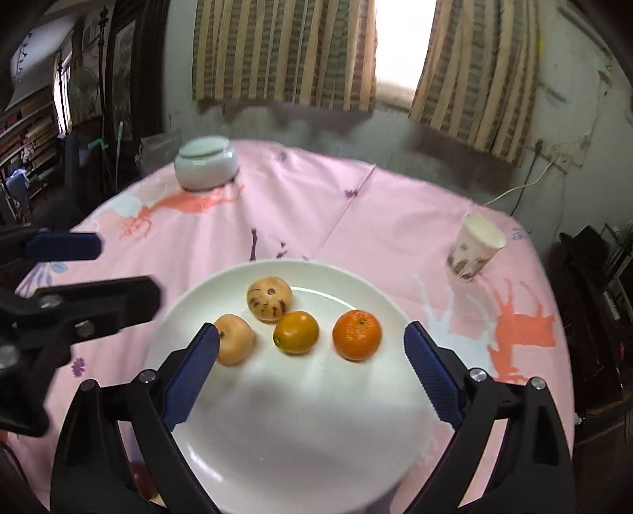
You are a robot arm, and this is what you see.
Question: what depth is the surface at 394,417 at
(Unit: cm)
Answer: About 17.0 centimetres.

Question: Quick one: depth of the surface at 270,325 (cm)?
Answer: 23.8 centimetres.

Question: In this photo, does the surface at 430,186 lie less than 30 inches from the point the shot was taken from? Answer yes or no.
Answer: yes

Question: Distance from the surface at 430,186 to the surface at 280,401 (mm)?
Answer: 524 millimetres

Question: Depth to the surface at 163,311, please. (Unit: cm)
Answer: Maybe 23.7 centimetres.

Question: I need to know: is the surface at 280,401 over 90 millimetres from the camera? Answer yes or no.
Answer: yes

